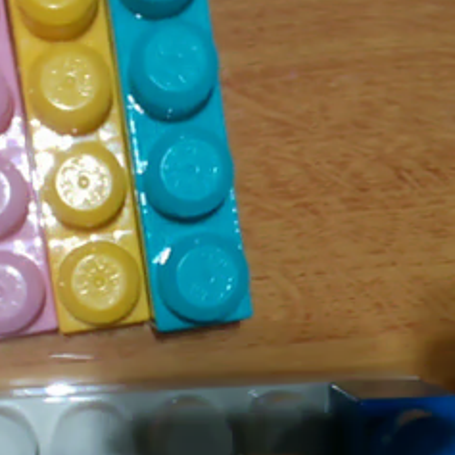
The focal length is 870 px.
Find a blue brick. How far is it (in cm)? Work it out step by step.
Pixel: (158, 60)
Edges: (129, 135), (224, 121)
Size in the image = √((224 − 129)² + (135 − 121)²) = 96 px
True size ≈ 3.0 cm
Distance = focal length × true size ÷ size in the image = 870 × 3.0 ÷ 96 = 27.2 cm
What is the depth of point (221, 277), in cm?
25.6
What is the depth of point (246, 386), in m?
0.29
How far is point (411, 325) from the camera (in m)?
0.32
